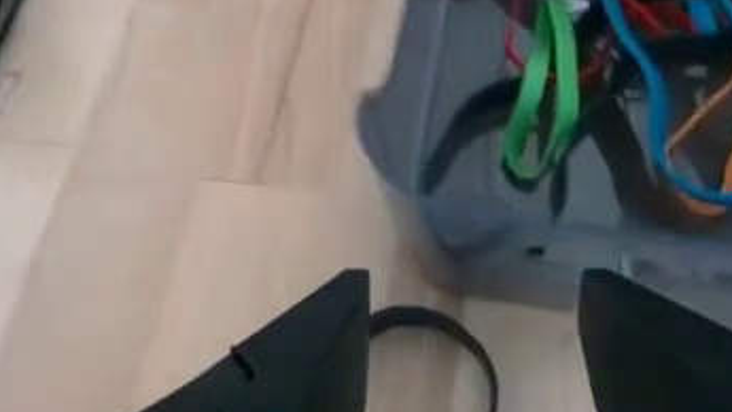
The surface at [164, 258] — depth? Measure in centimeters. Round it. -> 22 cm.
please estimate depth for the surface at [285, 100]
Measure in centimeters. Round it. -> 24 cm.
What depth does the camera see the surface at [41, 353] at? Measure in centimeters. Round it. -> 21 cm.
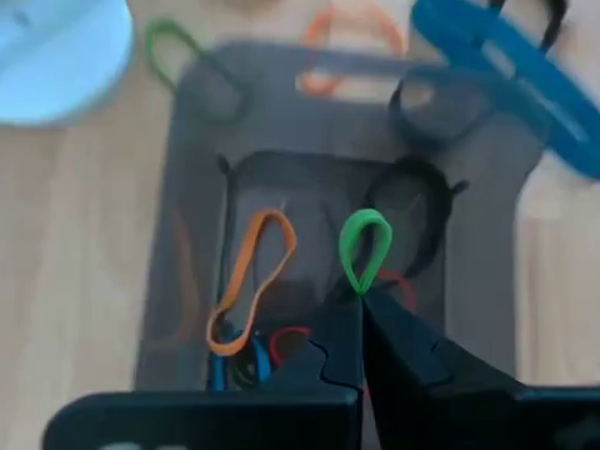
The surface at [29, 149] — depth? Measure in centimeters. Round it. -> 22 cm.
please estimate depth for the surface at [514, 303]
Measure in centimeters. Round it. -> 22 cm.
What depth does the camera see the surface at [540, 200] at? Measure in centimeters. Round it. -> 23 cm.
